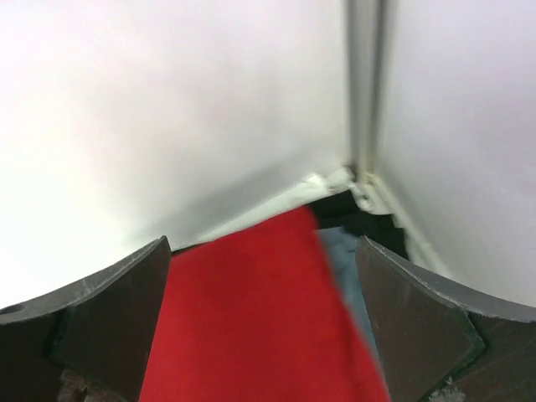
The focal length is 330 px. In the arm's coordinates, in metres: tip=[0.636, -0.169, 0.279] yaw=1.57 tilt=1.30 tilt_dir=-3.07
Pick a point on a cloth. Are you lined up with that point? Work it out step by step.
Cloth: at (255, 326)
Spot straight below the gripper: (304, 297)
Offset right in the image ~ -0.045 m
Offset up in the image ~ -0.023 m
Image right, in the arm's axes = (cos(yaw), sin(yaw)) = (cos(1.57), sin(1.57)) = (0.001, 1.000)
Image up, in the arm's axes = (-sin(yaw), cos(yaw)) = (-1.000, 0.001)
Move = offset right * image right + offset up * image up = -0.045 * (0.001, 1.000) + (-0.023) * (-1.000, 0.001) = (0.023, -0.045) m
Goal = tip + move = (0.636, -0.169) + (0.023, -0.045) = (0.659, -0.214) m
Length of the move = sqrt(0.023**2 + (-0.045)**2) = 0.051 m
Lined up (within 0.02 m)? 0.051 >= 0.02, so no
